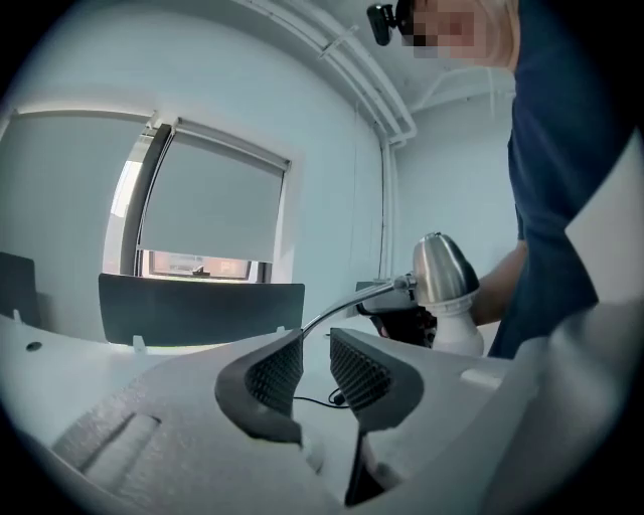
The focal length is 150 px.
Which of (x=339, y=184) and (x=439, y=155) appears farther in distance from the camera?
(x=439, y=155)

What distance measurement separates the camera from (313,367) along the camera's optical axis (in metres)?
0.453

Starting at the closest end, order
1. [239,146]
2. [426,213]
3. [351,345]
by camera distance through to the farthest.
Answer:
[351,345], [239,146], [426,213]

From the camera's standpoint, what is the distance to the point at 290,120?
78.2 centimetres

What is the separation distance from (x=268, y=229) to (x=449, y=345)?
3.087 feet

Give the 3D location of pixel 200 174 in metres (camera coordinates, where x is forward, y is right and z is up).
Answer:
(0.615, -0.624, 0.423)

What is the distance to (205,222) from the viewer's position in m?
0.655

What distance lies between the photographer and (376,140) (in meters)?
1.606

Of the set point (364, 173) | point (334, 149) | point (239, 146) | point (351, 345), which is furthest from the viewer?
point (364, 173)

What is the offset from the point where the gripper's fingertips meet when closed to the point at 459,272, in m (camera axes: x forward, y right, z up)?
(-0.017, 0.099, 0.041)

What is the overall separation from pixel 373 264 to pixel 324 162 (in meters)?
1.009

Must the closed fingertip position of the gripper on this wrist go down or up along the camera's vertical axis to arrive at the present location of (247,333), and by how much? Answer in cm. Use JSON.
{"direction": "down", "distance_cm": 26.6}

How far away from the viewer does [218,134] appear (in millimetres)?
625

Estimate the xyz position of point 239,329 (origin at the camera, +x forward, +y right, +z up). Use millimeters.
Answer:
(529, -320, -295)

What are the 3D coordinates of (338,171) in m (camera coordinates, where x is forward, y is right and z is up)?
(1.077, 0.138, 0.646)

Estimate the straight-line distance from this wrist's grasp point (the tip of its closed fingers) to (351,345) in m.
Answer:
0.028

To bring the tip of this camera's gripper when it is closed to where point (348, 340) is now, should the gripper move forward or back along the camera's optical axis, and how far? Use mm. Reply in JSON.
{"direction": "back", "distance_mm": 19}

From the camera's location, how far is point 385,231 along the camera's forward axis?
156.5 centimetres

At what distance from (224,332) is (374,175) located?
181.6cm

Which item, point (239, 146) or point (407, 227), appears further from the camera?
point (407, 227)

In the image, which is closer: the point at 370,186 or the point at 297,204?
the point at 297,204

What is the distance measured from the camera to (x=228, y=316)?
50.4 cm

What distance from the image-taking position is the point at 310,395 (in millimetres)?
321

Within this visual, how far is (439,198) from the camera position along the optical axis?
141.0 centimetres

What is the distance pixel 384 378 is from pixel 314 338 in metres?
0.735

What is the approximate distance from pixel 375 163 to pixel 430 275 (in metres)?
1.865

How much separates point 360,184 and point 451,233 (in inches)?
43.26
